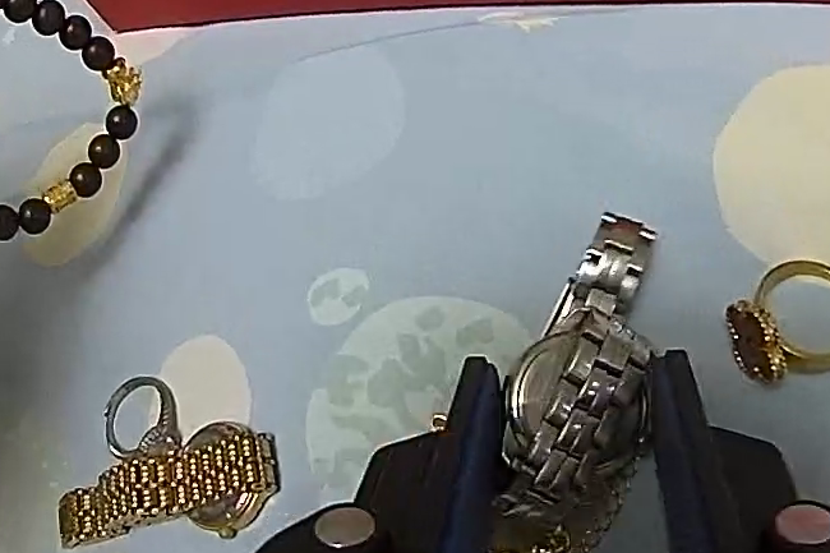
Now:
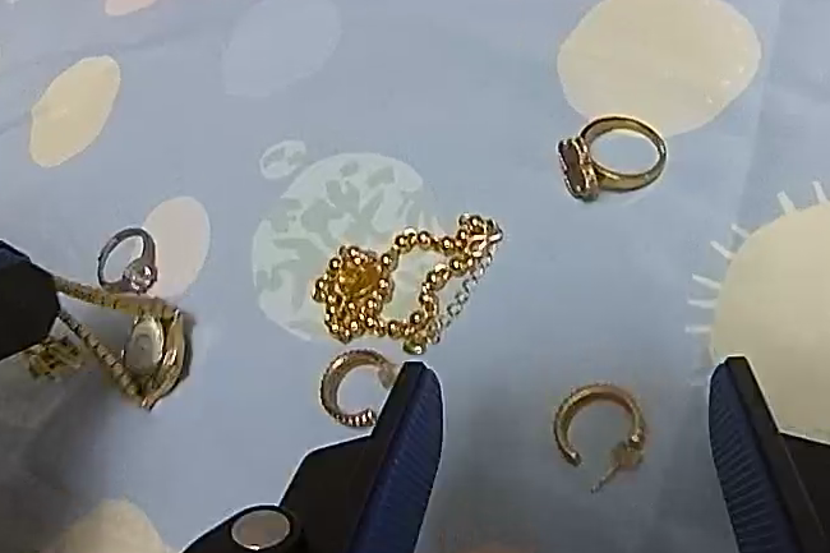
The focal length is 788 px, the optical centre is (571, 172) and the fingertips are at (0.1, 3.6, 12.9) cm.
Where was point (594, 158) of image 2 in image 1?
[778, 330]
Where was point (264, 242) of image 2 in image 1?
[321, 417]
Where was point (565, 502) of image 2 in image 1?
out of view
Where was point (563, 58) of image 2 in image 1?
[719, 165]
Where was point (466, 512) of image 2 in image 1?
out of view
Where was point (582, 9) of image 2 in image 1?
[738, 91]
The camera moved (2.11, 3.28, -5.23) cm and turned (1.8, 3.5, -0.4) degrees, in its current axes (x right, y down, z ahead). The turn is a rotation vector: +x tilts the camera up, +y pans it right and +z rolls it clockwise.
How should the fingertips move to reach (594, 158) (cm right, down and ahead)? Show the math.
Match in image 1: (778, 330)
Lens distortion: small
Without the rotation = (778, 330) rotated by (-1.8, -3.5, 0.4) degrees = (727, 355)
Disparity in y = 355 − 158 = 197 px
Pixels from centre = 355 − 172 = 183 px
Depth = (focal length × move down − pixels from centre × move ahead) / disparity = (788 × 3.28 − 183 × (-5.23)) / 197 = (2584.64 − (-957.09)) / 197 = 3541.73 / 197 = 18.0 cm
Right of the camera = (x − centre x) × depth / focal length = (594 − 571) × 18.0 / 788 = 0.5 cm
Down from the camera = (y − centre y) × depth / focal length = (158 − 172) × 18.0 / 788 = -0.3 cm
From the fingertips = (right, down, depth) − fingertips = (0.5, -0.3, 18.0) − (0.1, 3.6, 12.9) = (0.4, -3.9, 5.1) cm
If I closed now, would that point be between the fingertips? no
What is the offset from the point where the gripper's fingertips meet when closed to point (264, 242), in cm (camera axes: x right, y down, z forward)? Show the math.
Match in image 1: (321, 417)
Lens distortion: noticeable, but triangulation still works here
Without the rotation = (321, 417) rotated by (-1.8, -3.5, 0.4) degrees = (262, 448)
Disparity in y = 448 − 242 = 206 px
Pixels from centre = 448 − 172 = 276 px
Depth = (focal length × move down − pixels from centre × move ahead) / disparity = (788 × 3.28 − 276 × (-5.23)) / 206 = (2584.64 − (-1443.48)) / 206 = 4028.12 / 206 = 19.6 cm
Right of the camera ≈ -8.0 cm
Down from the camera ≈ 1.8 cm
From the fingertips = (right, down, depth) − fingertips = (-8.0, 1.8, 19.6) − (0.1, 3.6, 12.9) = (-8.1, -1.8, 6.7) cm
If I closed now, would that point be between the fingertips? no
